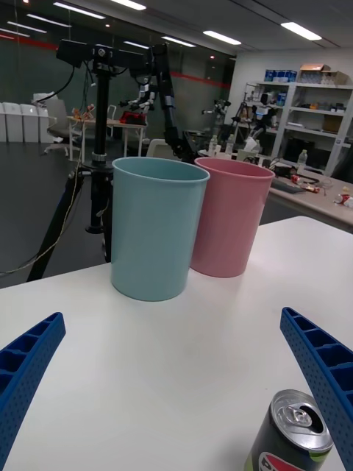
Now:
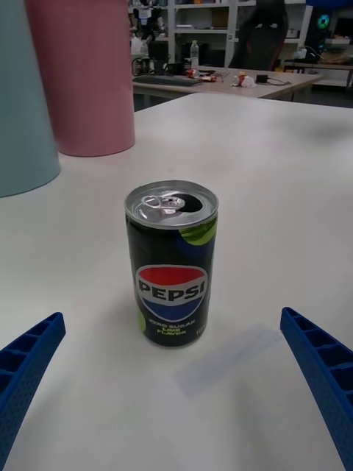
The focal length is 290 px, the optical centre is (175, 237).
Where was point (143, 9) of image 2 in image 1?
[262, 107]
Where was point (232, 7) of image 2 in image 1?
[346, 117]
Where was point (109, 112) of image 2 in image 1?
[235, 249]
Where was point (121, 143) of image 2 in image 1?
[235, 270]
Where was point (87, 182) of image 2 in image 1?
[206, 305]
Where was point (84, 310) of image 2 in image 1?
[203, 444]
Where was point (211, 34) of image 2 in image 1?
[319, 135]
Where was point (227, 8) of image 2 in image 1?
[341, 117]
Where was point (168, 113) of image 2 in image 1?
[274, 237]
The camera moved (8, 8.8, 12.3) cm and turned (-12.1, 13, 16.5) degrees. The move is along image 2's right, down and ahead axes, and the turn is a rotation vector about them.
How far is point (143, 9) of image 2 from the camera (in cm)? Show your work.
In image 1: (262, 107)
Lens distortion: small
Without the rotation = (262, 107) rotated by (12.1, -13, -16.5) degrees = (148, 18)
Shift in y = 18 − 9 = 9 px, too small to triangulate
Depth by eye ≈ 501.3 cm
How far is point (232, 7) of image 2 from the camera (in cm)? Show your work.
In image 1: (346, 117)
Lens distortion: small
Without the rotation = (346, 117) rotated by (12.1, -13, -16.5) degrees = (233, 15)
Shift in y = 15 − 7 = 8 px, too small to triangulate
Depth by eye ≈ 568.8 cm
